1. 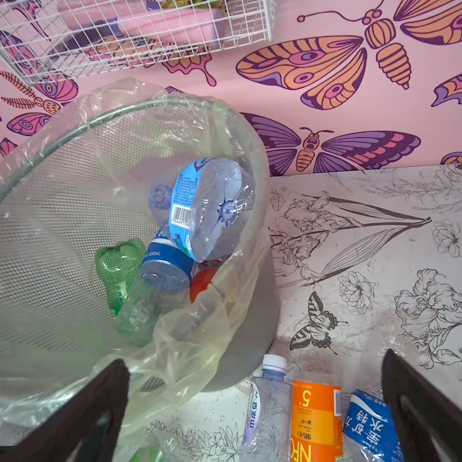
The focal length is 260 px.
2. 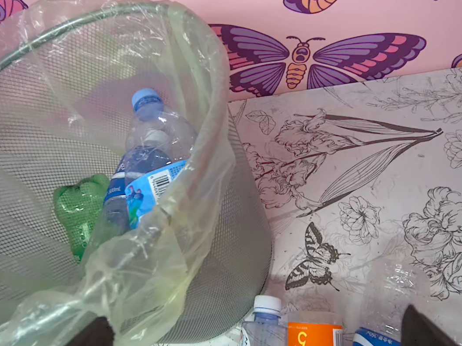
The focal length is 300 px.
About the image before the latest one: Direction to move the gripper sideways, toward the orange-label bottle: right.
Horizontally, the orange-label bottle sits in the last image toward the right.
